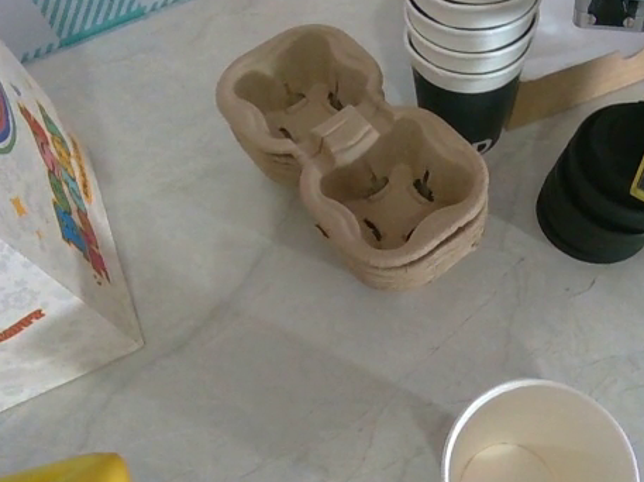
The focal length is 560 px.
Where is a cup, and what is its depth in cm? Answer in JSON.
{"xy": [475, 103], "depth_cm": 38.6}
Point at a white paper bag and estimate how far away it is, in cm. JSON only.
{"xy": [47, 306], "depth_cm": 30.9}
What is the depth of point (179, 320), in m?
0.405
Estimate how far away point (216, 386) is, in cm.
38.2
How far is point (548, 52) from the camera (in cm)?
47.0
